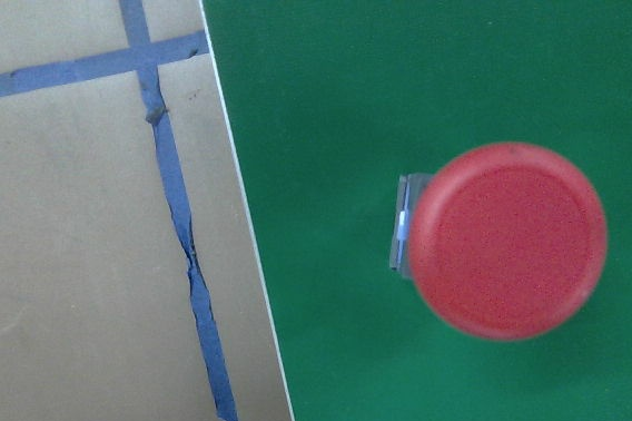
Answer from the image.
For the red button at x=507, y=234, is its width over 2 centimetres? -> Yes.
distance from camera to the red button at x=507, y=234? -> 4.9 inches.
